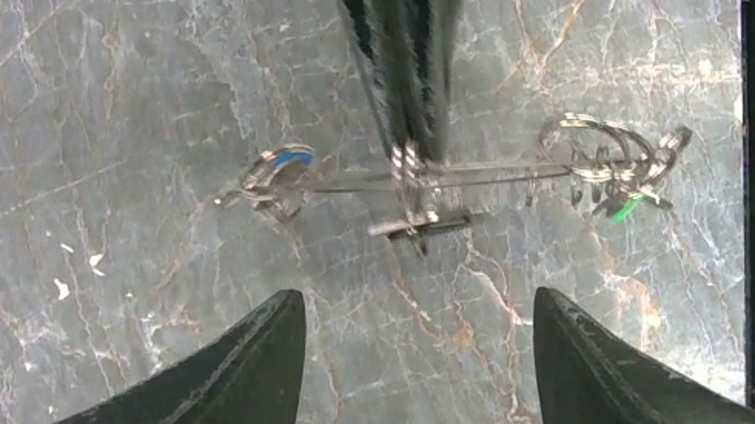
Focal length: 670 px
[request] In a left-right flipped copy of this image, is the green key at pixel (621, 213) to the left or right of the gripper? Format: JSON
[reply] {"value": "left"}
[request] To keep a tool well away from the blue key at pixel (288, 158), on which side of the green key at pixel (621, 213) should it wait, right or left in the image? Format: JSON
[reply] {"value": "right"}
